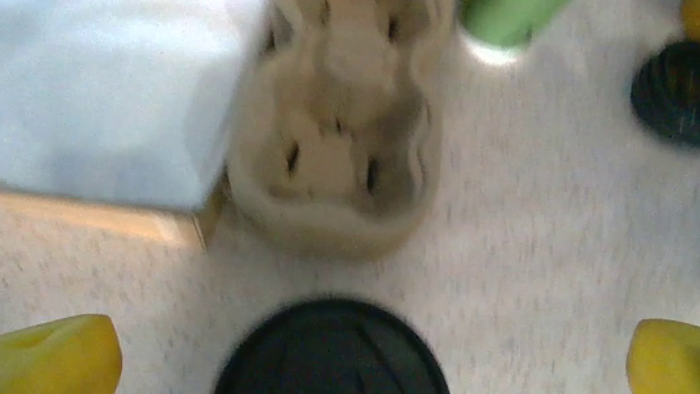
Q1. Is a right pan the correct fix for the loose black lid being off-centre? Answer in JSON.
A1. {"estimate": "yes"}

Q2. Suppose the picture is reflected across a vertical line. Would the loose black lid then sit to the right or left of the two-hole cup carrier? Answer in JSON.
A2. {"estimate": "left"}

